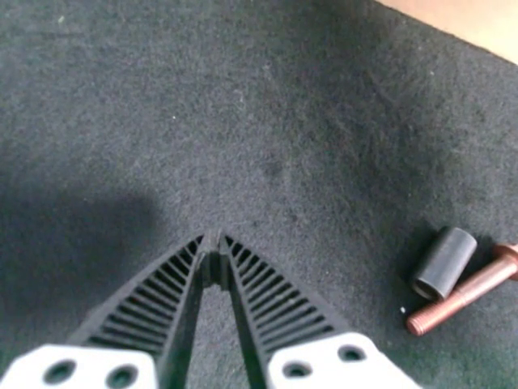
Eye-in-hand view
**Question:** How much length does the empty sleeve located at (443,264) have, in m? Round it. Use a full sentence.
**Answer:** The longest visible dimension of the empty sleeve located at (443,264) is 0.04 metres.

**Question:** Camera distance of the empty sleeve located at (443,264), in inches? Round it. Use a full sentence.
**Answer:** In camera coordinates, the empty sleeve located at (443,264) has a depth of 6 inches.

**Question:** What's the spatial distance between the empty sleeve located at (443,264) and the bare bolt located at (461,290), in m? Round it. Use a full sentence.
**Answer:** A straight line from the empty sleeve located at (443,264) to the bare bolt located at (461,290) would be 0.02 metres long.

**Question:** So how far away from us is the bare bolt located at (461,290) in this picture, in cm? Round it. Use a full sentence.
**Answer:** The z-distance from the camera to the bare bolt located at (461,290) is 17 centimetres.

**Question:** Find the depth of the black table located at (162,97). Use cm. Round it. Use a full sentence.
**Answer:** Relative to the camera, the black table located at (162,97) sits at a depth of 16 centimetres.

